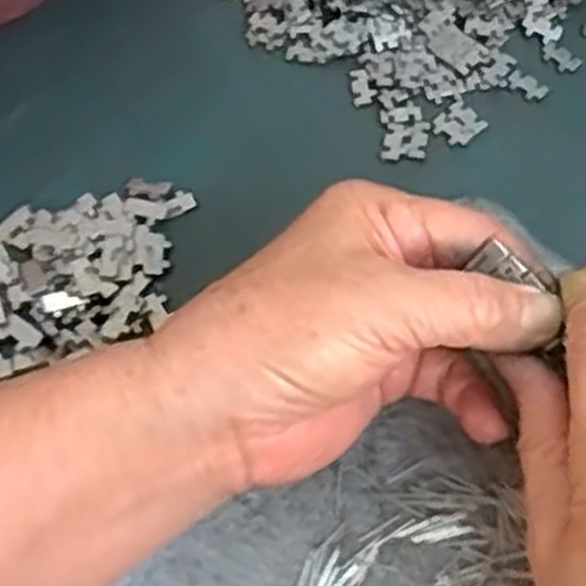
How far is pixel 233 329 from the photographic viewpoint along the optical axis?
0.270 metres

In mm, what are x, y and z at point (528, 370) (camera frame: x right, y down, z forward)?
(70, 23, 284)

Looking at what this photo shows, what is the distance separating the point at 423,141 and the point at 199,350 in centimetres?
17.2

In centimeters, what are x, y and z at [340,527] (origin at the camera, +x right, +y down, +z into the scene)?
(1.7, 7.8, 33.9)

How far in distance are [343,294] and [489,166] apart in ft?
0.491

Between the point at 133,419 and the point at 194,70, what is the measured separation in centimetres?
20.6

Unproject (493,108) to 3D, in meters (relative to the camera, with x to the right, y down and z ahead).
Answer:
(0.086, -0.079, 0.404)

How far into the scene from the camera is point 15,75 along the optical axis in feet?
1.454

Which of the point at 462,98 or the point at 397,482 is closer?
the point at 397,482

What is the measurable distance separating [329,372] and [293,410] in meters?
0.015

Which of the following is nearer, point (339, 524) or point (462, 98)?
point (339, 524)

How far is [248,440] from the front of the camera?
0.281m

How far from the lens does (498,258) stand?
0.294 meters

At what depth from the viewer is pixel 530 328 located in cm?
28.1

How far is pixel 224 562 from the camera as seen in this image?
1.119ft

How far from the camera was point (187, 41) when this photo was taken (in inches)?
17.35

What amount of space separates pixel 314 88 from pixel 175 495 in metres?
0.199

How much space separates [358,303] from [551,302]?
61 mm

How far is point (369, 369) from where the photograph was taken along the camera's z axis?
273 mm

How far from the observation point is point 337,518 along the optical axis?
34.1cm
